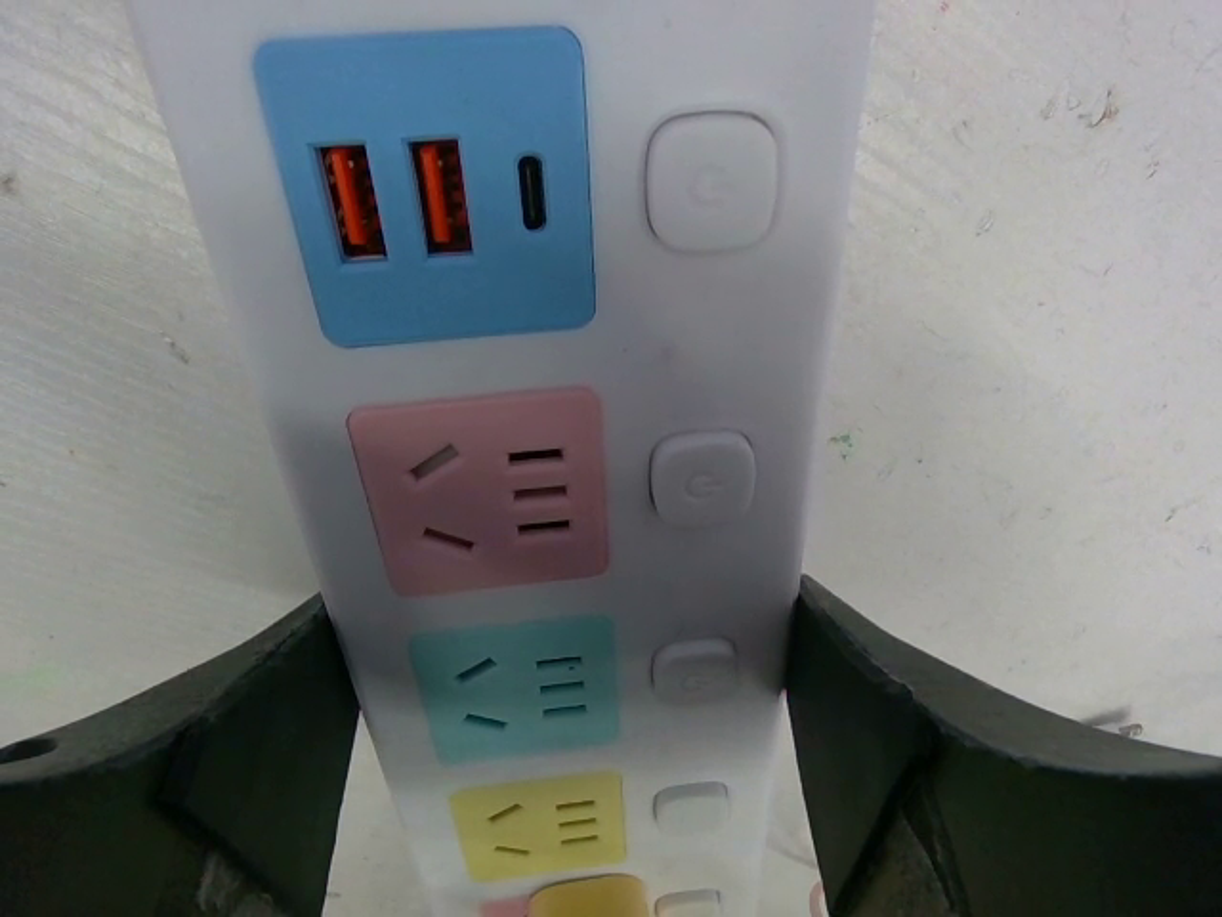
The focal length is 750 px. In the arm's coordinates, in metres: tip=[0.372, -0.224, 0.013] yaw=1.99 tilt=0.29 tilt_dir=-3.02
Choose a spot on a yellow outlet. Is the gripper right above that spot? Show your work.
Yellow outlet: at (562, 822)
Spot straight below the gripper: (582, 587)
Gap right in the image: about -0.006 m
Gap up in the image: about -0.042 m
Image right, in the arm's axes = (cos(yaw), sin(yaw)) = (cos(1.99), sin(1.99)) = (-0.407, 0.913)
Image up, in the arm's axes = (-sin(yaw), cos(yaw)) = (-0.913, -0.407)
Move = gap right * image right + gap up * image up = -0.006 * (-0.407, 0.913) + (-0.042) * (-0.913, -0.407) = (0.041, 0.012) m
Goal = tip + move = (0.372, -0.224) + (0.041, 0.012) = (0.413, -0.212) m
Length of the move = sqrt(0.041^2 + 0.012^2) = 0.043 m
Lined up (within 0.02 m)? 0.043 >= 0.02, so no
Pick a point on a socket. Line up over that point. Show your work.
Socket: at (485, 488)
Spot straight below the gripper: (582, 587)
Gap right in the image: about -0.013 m
Gap up in the image: about 0.041 m
Image right, in the arm's axes = (cos(yaw), sin(yaw)) = (cos(1.99), sin(1.99)) = (-0.407, 0.913)
Image up, in the arm's axes = (-sin(yaw), cos(yaw)) = (-0.913, -0.407)
Move = gap right * image right + gap up * image up = -0.013 * (-0.407, 0.913) + 0.041 * (-0.913, -0.407) = (-0.032, -0.029) m
Goal = tip + move = (0.372, -0.224) + (-0.032, -0.029) = (0.340, -0.253) m
Length of the move = sqrt((-0.032)^2 + (-0.029)^2) = 0.043 m
Lined up before moving (within 0.02 m)? 0.043 >= 0.02, so no
